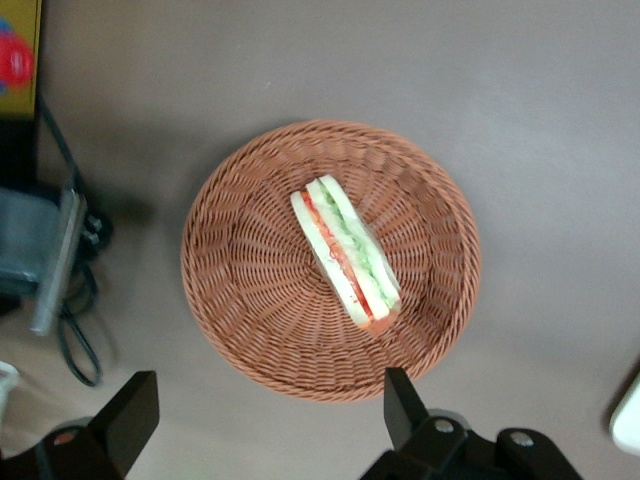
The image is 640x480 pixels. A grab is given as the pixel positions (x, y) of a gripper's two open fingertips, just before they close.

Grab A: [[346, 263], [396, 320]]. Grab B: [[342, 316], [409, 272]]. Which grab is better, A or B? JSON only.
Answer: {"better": "B", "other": "slips"}

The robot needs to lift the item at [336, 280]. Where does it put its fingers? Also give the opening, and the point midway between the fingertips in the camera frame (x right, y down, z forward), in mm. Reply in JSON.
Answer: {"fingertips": [[338, 311], [406, 272]], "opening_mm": 67, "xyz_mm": [41, 40, 328]}

